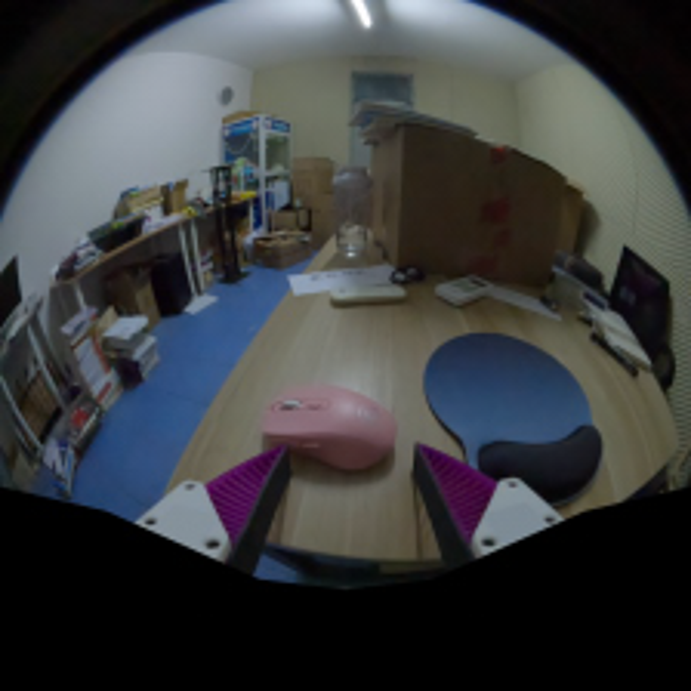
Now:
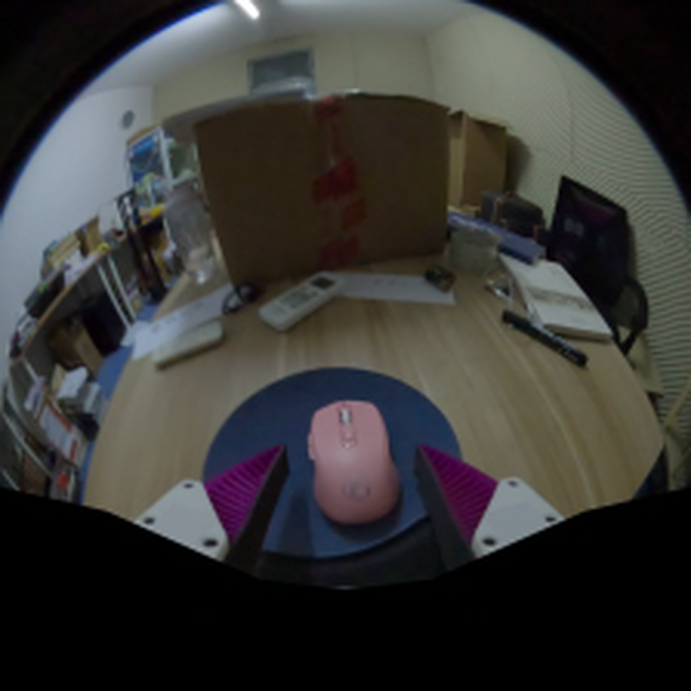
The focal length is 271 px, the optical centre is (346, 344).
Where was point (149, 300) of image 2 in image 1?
[221, 278]
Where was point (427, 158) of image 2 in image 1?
[550, 213]
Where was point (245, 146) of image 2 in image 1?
[441, 158]
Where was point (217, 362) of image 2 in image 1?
[405, 314]
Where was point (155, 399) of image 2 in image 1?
[342, 327]
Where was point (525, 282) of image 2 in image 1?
[602, 319]
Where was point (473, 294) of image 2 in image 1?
[571, 319]
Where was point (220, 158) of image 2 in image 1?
[420, 159]
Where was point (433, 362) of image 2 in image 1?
[559, 349]
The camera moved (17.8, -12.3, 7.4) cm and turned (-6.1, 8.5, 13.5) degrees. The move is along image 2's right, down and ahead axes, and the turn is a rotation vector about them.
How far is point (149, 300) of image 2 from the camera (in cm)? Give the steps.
Same point in image 1: (221, 278)
Lens distortion: too large to triangulate
Estimated depth ~ 205.8 cm
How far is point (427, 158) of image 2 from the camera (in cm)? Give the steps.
Same point in image 1: (550, 213)
Lens distortion: too large to triangulate
Estimated depth ~ 36.8 cm
